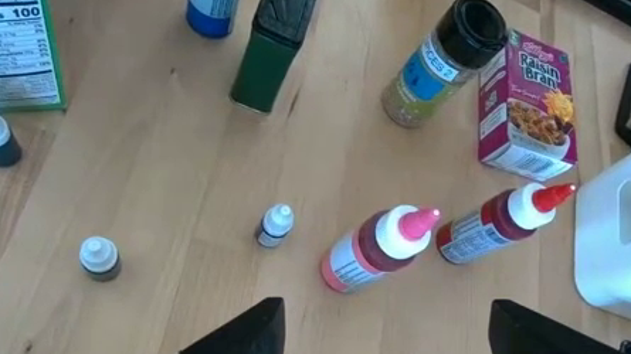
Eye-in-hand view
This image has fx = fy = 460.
In normalised coordinates running from -1 at the right edge to +1 at the left edge, is the red cap seen at (x=548, y=198)'s horizontal coordinate negative or positive?
Answer:
negative
If arms enter from the left and right edges of the photo and the nearer arm always does the grasp, should the left arm take the small raisin-bran box seen at (x=526, y=138)?
Answer:
no
